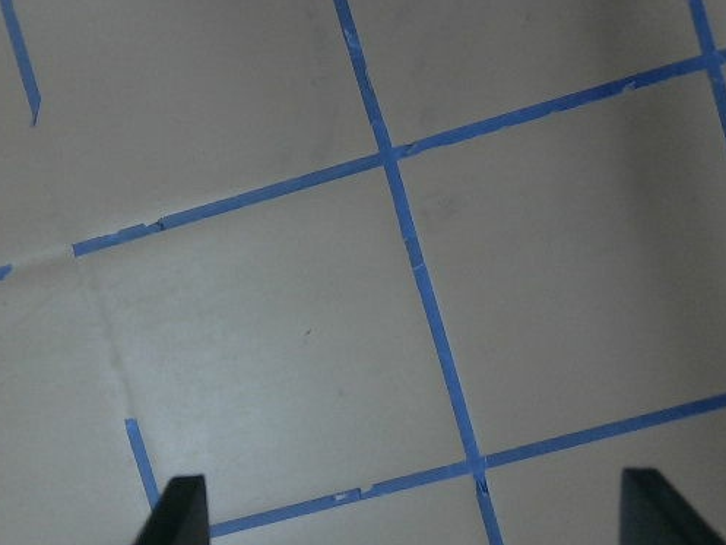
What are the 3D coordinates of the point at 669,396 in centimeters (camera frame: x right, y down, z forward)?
(22.5, 9.1, 50.2)

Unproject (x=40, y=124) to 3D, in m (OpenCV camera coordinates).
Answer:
(-0.243, -0.111, 0.505)

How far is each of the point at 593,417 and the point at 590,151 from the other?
195mm

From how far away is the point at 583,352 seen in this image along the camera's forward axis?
502 millimetres

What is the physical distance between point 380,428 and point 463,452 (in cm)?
6.5

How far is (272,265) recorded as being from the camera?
508 millimetres

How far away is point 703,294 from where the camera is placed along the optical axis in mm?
493

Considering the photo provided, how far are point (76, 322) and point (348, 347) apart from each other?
0.209m

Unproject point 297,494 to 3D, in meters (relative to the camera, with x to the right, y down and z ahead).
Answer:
(-0.050, 0.169, 0.525)

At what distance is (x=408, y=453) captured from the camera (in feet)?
1.697

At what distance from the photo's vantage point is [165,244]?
51.0 cm

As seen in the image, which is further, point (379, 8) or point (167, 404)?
point (167, 404)

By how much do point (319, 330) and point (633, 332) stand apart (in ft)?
0.757

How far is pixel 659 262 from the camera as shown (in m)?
0.492

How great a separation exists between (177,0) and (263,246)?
0.191 metres

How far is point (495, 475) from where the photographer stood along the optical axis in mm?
516

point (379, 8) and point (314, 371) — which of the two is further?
point (314, 371)

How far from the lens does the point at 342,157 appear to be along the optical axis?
0.496 metres

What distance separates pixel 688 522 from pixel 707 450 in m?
0.438

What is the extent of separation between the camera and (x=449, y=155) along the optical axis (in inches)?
19.36

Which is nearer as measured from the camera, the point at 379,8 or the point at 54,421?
the point at 379,8
